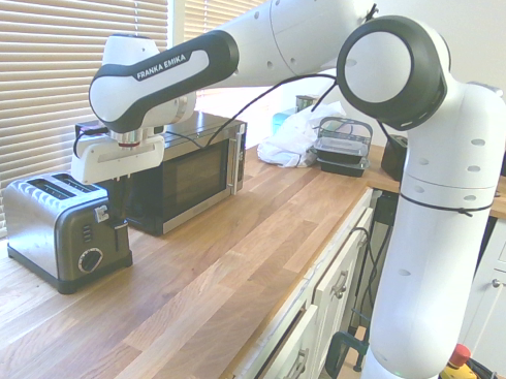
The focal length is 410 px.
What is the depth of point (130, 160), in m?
0.797
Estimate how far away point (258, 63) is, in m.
0.531
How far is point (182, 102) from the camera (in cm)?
67.3
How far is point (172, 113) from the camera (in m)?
0.667
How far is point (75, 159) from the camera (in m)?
0.714
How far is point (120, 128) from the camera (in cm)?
61.4
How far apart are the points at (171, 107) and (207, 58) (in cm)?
15.5
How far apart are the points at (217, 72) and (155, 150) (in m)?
0.359
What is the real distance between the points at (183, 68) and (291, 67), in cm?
14.2
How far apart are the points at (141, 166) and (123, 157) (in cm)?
5.8
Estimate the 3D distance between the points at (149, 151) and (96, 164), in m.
0.127
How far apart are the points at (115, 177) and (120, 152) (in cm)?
5.2
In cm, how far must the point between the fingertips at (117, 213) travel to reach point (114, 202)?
3.2
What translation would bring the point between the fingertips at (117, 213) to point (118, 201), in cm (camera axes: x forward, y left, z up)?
-2.8, -1.2, 2.2
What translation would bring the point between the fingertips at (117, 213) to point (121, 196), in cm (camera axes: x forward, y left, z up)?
-2.7, -1.8, 3.3
